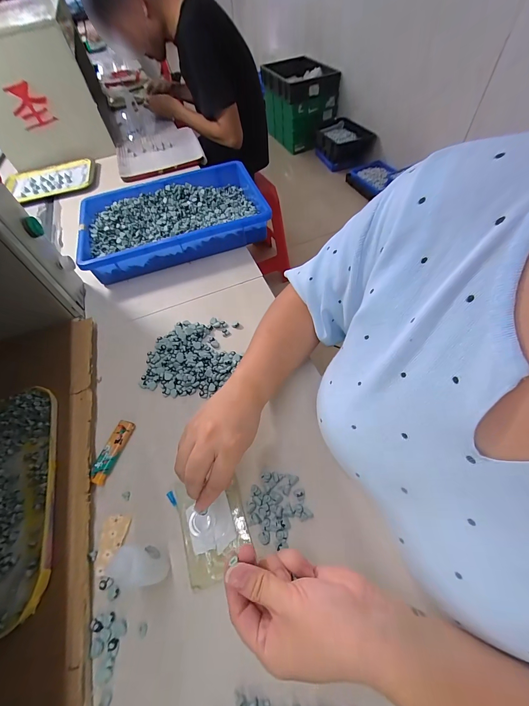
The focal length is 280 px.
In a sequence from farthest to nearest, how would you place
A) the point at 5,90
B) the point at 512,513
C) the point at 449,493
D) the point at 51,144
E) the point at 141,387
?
the point at 51,144
the point at 5,90
the point at 141,387
the point at 449,493
the point at 512,513

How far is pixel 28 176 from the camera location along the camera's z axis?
0.867 metres

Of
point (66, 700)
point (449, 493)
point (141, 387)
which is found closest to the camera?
point (449, 493)

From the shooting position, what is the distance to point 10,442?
374 mm

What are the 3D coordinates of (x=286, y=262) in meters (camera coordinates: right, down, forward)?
(0.126, -0.509, 1.594)

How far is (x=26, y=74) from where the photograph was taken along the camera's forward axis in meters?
0.745

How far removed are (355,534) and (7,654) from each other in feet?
1.127

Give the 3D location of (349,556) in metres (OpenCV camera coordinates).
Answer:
(0.086, 0.207, 0.290)

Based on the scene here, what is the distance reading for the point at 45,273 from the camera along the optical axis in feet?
1.459

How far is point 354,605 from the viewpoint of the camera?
0.198m

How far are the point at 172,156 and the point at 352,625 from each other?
1129 millimetres

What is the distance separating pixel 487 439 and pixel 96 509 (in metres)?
0.394

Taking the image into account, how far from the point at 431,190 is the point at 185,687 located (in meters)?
0.457

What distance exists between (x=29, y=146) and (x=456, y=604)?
1307mm

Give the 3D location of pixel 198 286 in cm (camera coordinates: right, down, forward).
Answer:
(-12.5, -12.5, 53.4)

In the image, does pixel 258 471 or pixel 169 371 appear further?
pixel 169 371

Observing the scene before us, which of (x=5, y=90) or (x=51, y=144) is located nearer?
(x=5, y=90)

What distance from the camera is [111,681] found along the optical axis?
0.839 ft

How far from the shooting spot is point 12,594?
0.280 m

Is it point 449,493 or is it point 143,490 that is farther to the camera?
point 143,490

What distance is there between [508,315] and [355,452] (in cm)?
16.9

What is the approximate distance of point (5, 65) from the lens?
722mm

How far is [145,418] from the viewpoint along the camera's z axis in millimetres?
394
